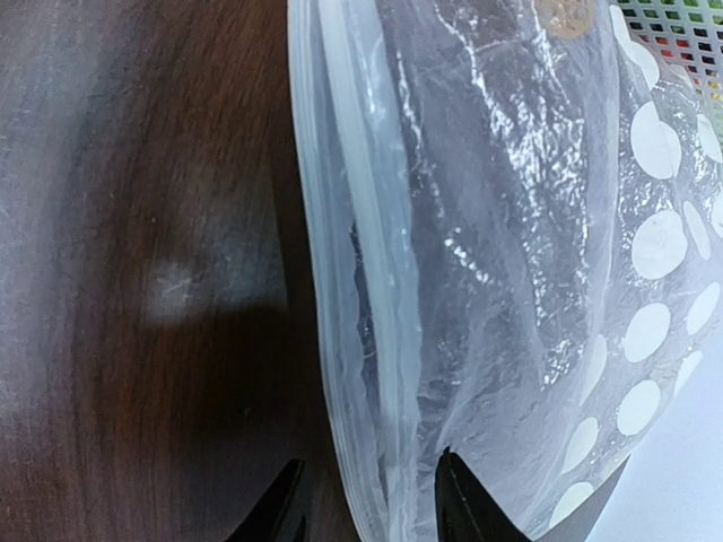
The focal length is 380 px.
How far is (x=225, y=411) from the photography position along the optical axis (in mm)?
96

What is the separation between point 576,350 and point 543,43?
4.80 inches

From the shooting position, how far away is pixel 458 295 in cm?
11.8

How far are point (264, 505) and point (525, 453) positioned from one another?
0.115 m

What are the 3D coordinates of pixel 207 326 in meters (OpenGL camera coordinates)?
(-0.040, -0.015, -0.090)

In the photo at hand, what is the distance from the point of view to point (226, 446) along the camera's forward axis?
0.320 ft

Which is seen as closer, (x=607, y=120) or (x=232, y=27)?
(x=232, y=27)

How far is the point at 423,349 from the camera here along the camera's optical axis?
0.115 m

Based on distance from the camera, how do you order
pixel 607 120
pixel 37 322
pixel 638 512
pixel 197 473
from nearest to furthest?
pixel 37 322
pixel 197 473
pixel 607 120
pixel 638 512

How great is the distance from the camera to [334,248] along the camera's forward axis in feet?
0.333

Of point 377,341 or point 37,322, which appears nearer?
point 37,322

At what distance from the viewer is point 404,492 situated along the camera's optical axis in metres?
0.115

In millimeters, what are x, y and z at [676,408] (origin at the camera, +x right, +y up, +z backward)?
(431, -195, -388)

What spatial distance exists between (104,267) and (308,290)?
54 mm

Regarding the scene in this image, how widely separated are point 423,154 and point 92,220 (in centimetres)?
8.9

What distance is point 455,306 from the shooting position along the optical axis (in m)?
0.118

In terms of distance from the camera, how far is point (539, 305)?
0.130 metres

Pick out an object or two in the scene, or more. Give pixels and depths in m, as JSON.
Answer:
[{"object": "zipper", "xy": [381, 283], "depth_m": 0.107}]
